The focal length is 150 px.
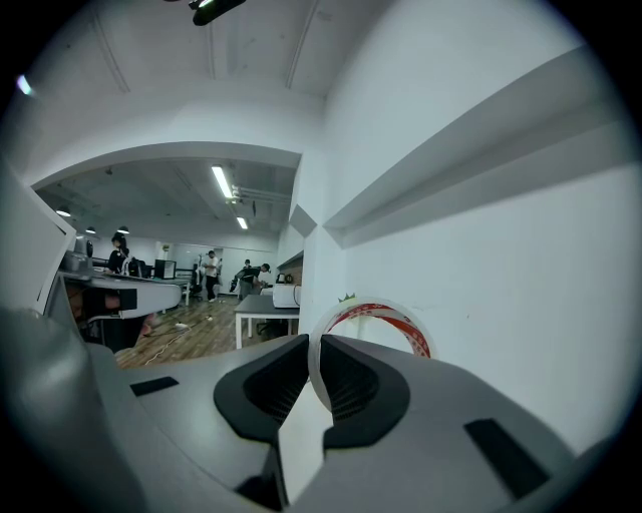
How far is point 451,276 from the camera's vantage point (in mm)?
351

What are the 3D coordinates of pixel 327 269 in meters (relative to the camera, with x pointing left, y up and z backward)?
(-0.043, -0.065, -0.963)

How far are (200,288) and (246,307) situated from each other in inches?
160.37

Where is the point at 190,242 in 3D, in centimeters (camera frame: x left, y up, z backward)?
(486.9, 59.7, -460.0)

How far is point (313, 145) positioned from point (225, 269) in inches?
208.15

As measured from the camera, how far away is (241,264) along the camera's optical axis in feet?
16.804

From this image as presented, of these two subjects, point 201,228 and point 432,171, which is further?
point 201,228

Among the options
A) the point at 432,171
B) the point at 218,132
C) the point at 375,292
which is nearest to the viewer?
the point at 432,171

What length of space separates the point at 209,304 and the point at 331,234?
4.716m

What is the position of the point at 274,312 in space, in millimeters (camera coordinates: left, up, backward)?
(471, -541, -1454)

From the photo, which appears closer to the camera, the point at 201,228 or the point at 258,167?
the point at 258,167

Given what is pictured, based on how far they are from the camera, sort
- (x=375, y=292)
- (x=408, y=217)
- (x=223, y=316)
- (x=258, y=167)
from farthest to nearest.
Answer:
(x=223, y=316) > (x=258, y=167) > (x=375, y=292) > (x=408, y=217)

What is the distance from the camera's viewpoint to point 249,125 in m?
0.962

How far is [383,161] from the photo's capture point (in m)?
0.430

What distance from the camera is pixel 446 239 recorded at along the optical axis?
372 mm

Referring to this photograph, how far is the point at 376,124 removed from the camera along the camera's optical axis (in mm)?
456

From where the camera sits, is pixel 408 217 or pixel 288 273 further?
pixel 288 273

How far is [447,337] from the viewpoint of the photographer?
0.330 metres

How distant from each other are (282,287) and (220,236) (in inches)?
191.15

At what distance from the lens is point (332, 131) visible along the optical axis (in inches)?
37.02

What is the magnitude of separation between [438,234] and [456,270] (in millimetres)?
122

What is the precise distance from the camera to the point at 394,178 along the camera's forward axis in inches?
17.61

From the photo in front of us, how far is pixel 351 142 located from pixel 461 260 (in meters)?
0.714
